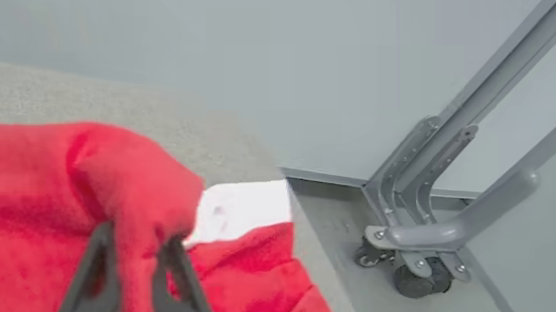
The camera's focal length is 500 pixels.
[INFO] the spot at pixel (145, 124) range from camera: 32.0 cm
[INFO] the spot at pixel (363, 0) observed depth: 79.9 cm
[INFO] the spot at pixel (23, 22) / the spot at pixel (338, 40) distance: 47.3 cm
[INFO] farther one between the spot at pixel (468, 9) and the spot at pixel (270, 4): the spot at pixel (468, 9)
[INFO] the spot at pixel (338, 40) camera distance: 83.4 cm
